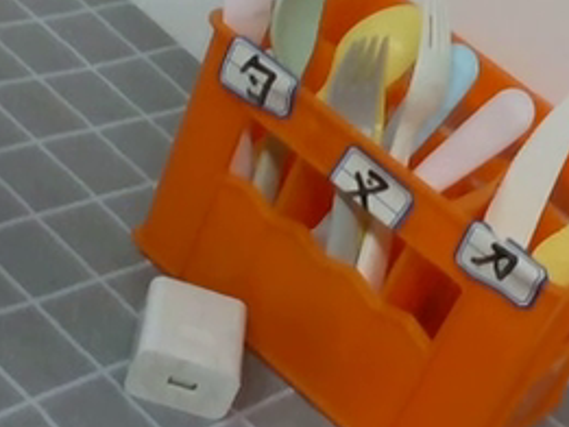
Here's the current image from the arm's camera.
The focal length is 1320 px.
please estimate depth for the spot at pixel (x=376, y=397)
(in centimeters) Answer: About 57.6 cm
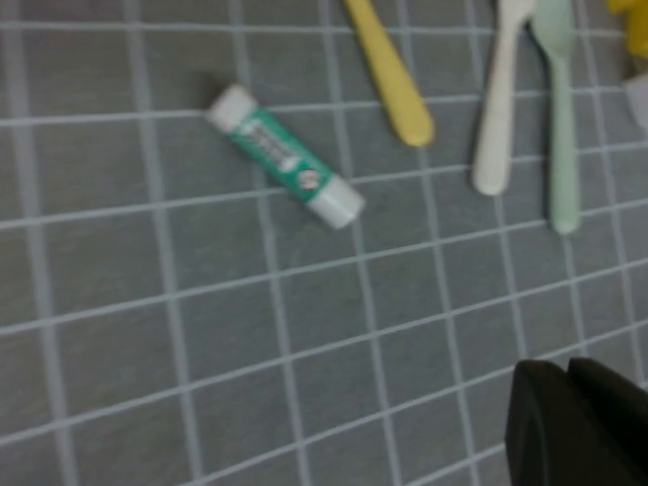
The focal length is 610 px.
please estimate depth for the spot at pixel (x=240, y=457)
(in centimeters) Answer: About 27.6 cm
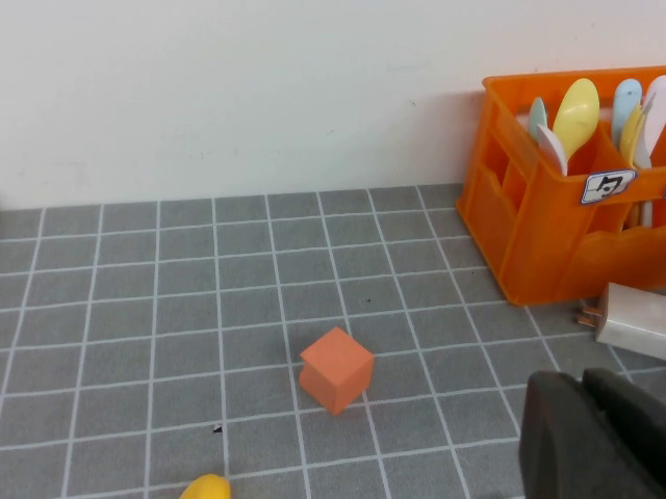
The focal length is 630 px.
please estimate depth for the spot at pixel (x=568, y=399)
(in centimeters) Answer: About 9.7 cm
